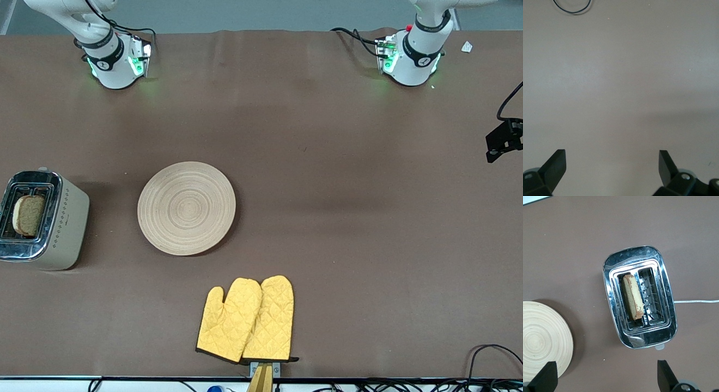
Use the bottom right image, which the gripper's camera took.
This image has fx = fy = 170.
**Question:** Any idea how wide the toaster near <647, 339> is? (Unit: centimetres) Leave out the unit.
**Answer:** 15.6

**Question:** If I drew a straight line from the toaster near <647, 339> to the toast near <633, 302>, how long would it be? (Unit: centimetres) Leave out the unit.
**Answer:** 10.1

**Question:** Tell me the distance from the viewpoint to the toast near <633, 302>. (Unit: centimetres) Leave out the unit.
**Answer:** 38.8

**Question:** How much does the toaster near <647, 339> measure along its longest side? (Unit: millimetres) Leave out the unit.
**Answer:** 246

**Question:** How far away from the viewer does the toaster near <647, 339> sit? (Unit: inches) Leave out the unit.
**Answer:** 16.4

